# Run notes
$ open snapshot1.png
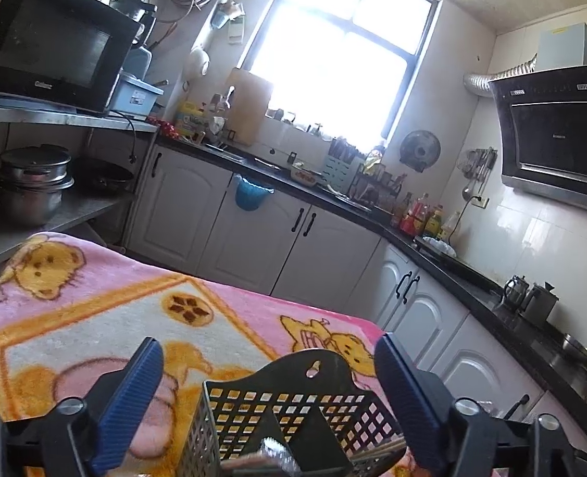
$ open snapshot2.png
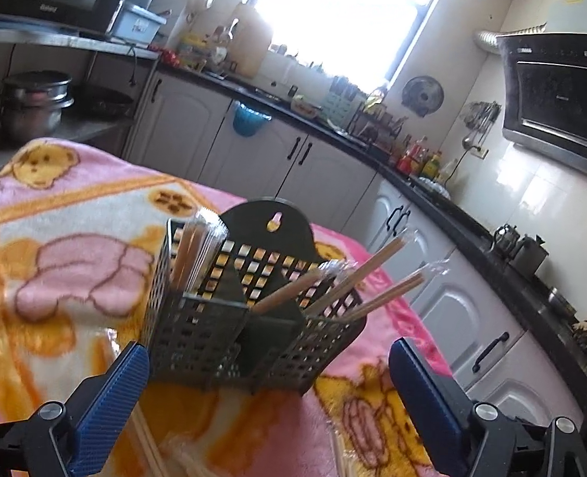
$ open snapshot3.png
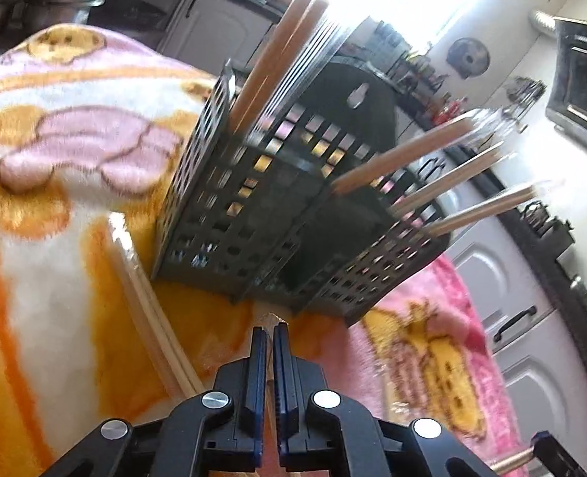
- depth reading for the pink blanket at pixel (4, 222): 0.14 m.
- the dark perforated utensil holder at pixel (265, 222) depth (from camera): 0.17 m.
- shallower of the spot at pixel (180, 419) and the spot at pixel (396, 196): The spot at pixel (180, 419).
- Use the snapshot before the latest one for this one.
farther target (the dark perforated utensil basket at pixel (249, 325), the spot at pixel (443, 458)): The dark perforated utensil basket at pixel (249, 325).
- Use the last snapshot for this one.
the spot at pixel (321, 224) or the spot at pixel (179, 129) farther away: The spot at pixel (179, 129).
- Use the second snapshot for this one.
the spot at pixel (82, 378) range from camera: 0.20 m.
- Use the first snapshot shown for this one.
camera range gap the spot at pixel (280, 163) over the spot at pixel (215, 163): 0.58 m.
